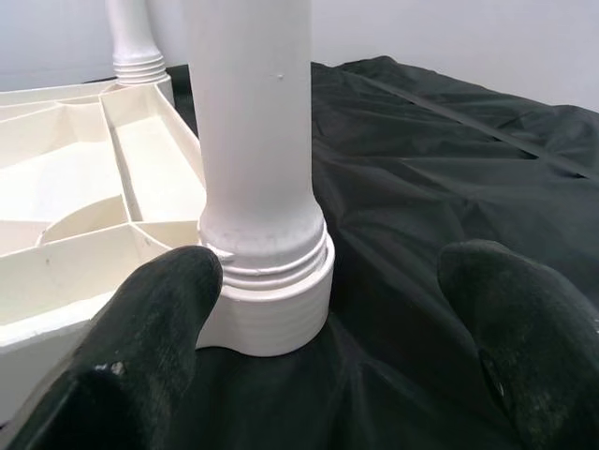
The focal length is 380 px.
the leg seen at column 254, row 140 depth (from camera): 10.8 cm
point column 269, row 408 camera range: 11.8 cm
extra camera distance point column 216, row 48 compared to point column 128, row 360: 4.1 cm
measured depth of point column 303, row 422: 11.3 cm
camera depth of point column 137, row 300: 6.7 cm
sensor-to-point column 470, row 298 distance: 8.5 cm
